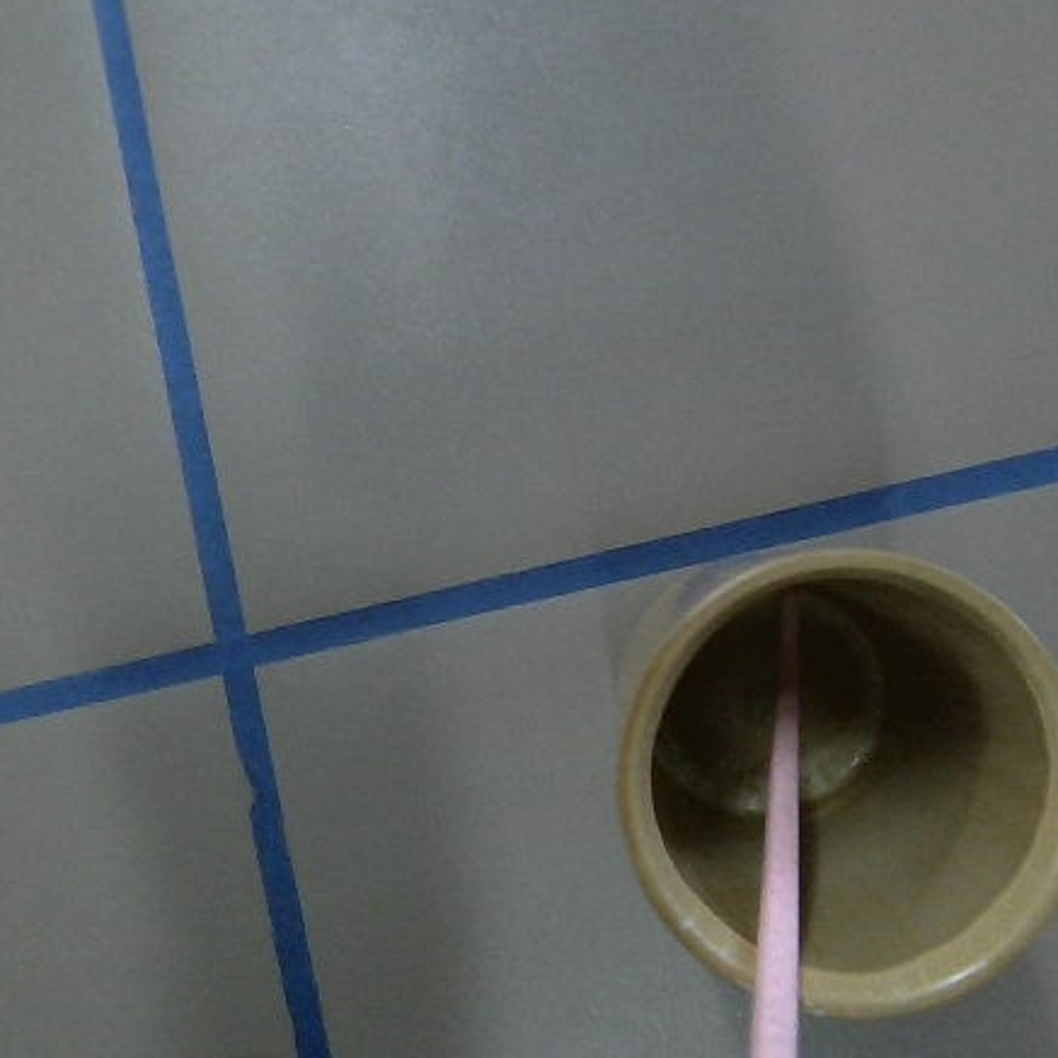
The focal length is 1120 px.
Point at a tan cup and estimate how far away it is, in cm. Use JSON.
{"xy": [959, 829], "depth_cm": 22.9}
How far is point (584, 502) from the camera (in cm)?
33.2
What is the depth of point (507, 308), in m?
0.338
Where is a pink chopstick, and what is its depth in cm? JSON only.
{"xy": [785, 865], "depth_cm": 21.2}
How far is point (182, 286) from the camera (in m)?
0.346
